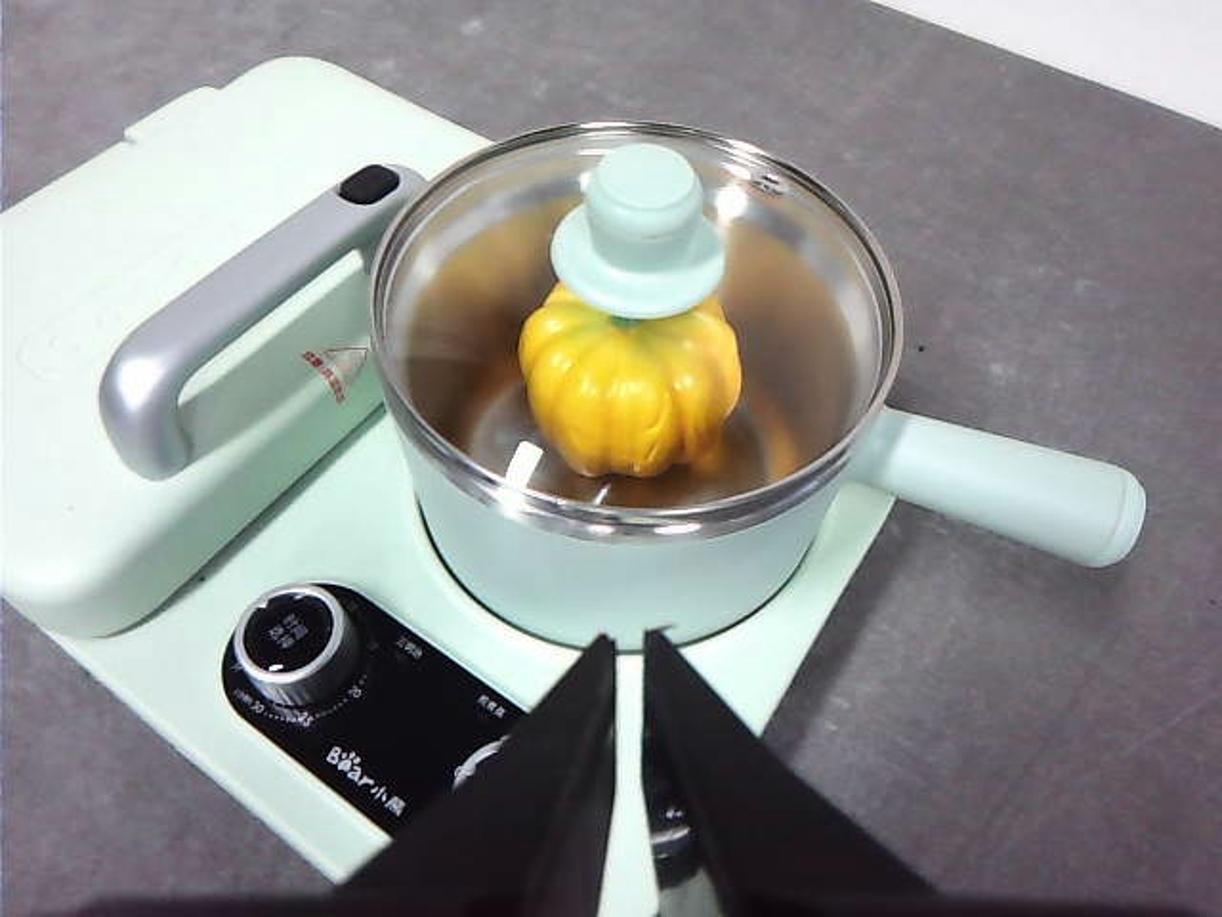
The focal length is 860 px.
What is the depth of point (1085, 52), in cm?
57.2
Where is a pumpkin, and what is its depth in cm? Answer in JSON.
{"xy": [634, 396], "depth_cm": 28.8}
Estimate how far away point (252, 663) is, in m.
0.26
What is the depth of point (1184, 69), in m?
0.55
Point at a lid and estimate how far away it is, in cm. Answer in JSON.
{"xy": [510, 224], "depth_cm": 29.8}
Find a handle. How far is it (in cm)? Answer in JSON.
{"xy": [149, 367], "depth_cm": 25.9}
